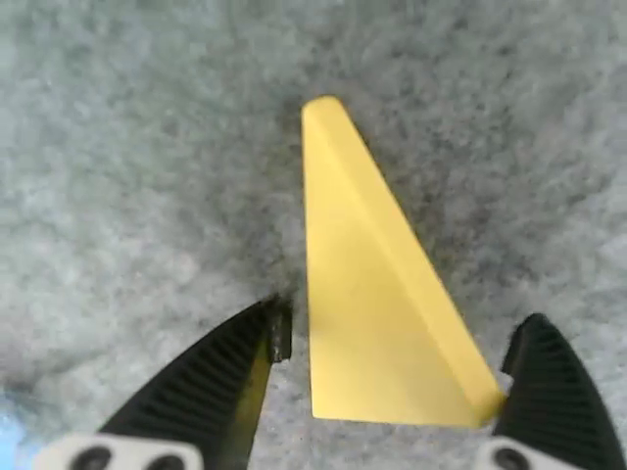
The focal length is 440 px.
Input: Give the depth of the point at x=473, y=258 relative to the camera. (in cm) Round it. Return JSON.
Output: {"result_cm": 11}
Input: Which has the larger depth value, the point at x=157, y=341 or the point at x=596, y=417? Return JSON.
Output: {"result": "point at x=157, y=341"}
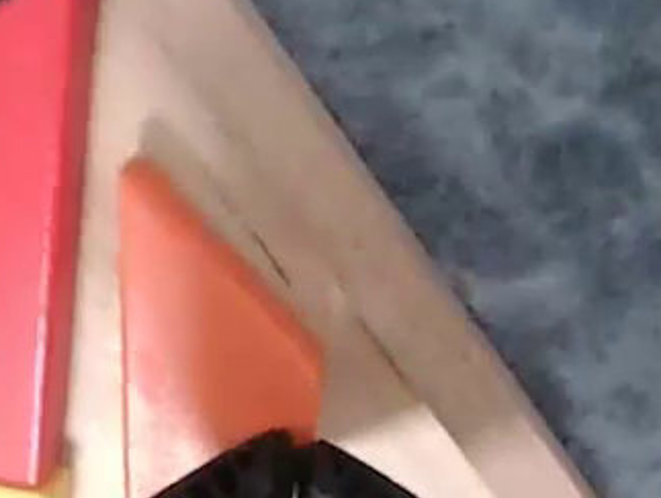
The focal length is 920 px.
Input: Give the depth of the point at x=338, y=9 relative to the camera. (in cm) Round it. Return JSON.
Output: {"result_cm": 11}
